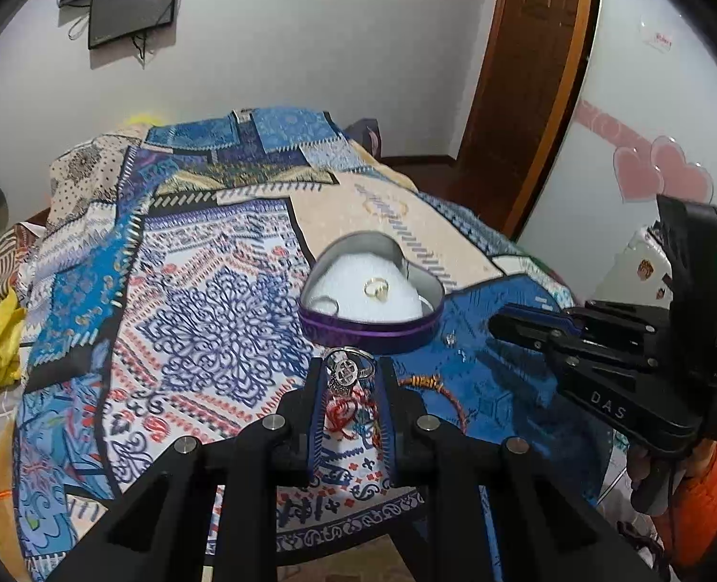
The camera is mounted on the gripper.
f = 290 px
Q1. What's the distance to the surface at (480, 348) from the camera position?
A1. 20.6 cm.

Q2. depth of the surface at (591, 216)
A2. 81.2 cm.

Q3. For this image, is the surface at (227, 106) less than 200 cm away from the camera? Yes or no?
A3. Yes.

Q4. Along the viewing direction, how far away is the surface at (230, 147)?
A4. 61.1 cm.

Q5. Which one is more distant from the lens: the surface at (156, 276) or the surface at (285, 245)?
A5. The surface at (285, 245).

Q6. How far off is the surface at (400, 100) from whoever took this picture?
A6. 153.5 cm.

